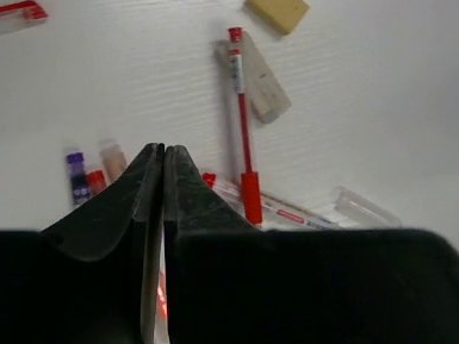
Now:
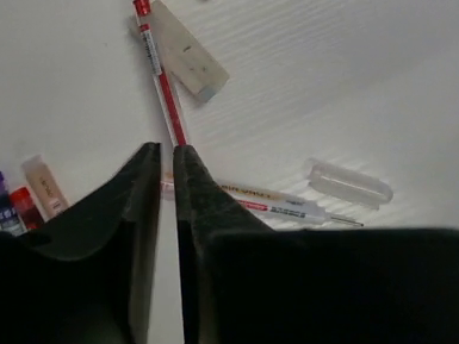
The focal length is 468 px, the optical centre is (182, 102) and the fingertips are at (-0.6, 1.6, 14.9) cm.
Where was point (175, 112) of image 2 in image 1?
[246, 127]
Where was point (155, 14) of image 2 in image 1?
[243, 43]
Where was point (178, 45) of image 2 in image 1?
[256, 72]
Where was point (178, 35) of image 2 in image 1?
[257, 63]
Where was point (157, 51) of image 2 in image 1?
[243, 74]
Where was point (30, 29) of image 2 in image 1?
[131, 34]
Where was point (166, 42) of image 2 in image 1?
[247, 67]
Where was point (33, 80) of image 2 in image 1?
[125, 78]
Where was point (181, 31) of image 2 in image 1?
[260, 61]
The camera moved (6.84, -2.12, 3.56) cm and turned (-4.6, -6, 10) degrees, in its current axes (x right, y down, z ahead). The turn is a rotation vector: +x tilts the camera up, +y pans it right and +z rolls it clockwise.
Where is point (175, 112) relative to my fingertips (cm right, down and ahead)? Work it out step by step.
Same point in image 1: (246, 127)
Lens distortion: small
With the camera's turn undone = (246, 127) rotated by (4.6, 6, -10) degrees = (297, 74)
Shift in x = 297 - 175 = 122 px
Pixels from centre = 297 - 182 = 115 px
Depth = (focal length * move right - pixels from centre * move ahead) / shift = (468 * 6.84 - 115 * 3.56) / 122 = (3201.12 - 409.4) / 122 = 2791.72 / 122 = 22.9 cm
Right of the camera = (x - centre x) * depth / focal length = (175 - 182) * 22.9 / 468 = -0.3 cm
Down from the camera = (y - centre y) * depth / focal length = (112 - 102) * 22.9 / 468 = 0.5 cm
From the fingertips = (right, down, depth) - fingertips = (-0.3, 0.5, 22.9) - (-0.6, 1.6, 14.9) = (0.3, -1.1, 8.0) cm
Is that point where the fingertips would close? no
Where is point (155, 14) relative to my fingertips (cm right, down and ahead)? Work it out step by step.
Same point in image 1: (243, 43)
Lens distortion: small
With the camera's turn undone = (243, 43) rotated by (4.6, 6, -10) degrees = (280, -11)
Shift in x = 280 - 155 = 125 px
Pixels from centre = 280 - 182 = 98 px
Depth = (focal length * move right - pixels from centre * move ahead) / shift = (468 * 6.84 - 98 * 3.56) / 125 = (3201.12 - 348.88) / 125 = 2852.24 / 125 = 22.8 cm
Right of the camera = (x - centre x) * depth / focal length = (155 - 182) * 22.8 / 468 = -1.3 cm
Down from the camera = (y - centre y) * depth / focal length = (14 - 102) * 22.8 / 468 = -4.3 cm
From the fingertips = (right, down, depth) - fingertips = (-1.3, -4.3, 22.8) - (-0.6, 1.6, 14.9) = (-0.7, -5.9, 7.9) cm
Is that point where the fingertips would close? no
